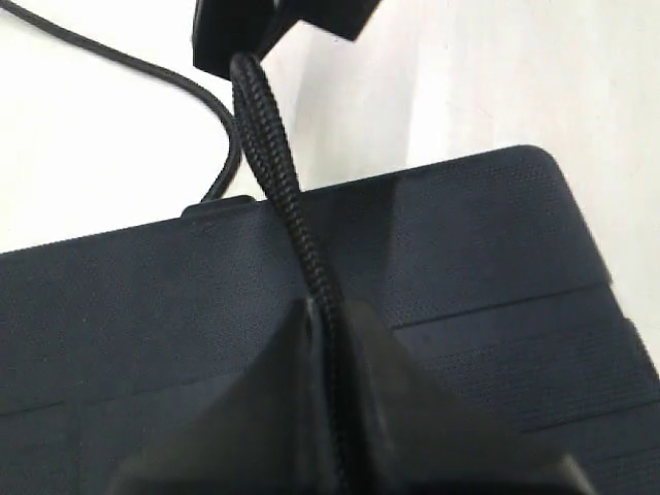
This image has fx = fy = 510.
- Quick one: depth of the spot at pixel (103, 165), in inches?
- Roughly 11.1 in.
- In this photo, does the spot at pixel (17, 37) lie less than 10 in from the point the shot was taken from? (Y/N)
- N.
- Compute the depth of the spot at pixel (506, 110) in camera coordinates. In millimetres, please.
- Roughly 270 mm.
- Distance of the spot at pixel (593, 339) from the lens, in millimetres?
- Roughly 162 mm.
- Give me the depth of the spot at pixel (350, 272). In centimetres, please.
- Roughly 17.6 cm.
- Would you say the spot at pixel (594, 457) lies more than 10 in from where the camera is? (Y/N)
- N.
